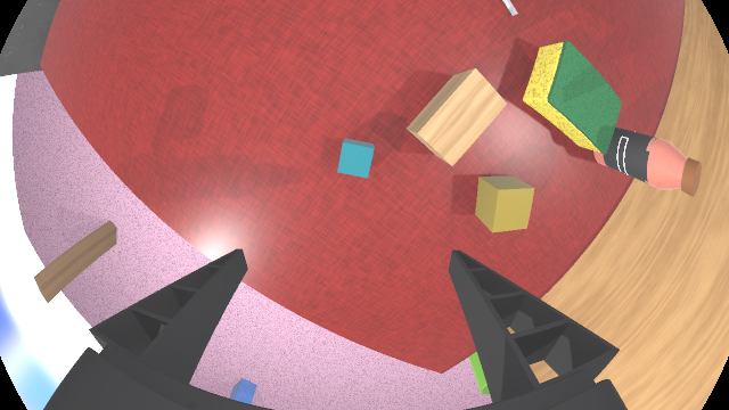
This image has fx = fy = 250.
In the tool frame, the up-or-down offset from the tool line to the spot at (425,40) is 4.5 inches up.
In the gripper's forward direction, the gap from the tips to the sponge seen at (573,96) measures 3.0 inches.
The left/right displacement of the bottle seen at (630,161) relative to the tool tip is 10.1 inches to the right.
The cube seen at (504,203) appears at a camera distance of 6.5 inches.
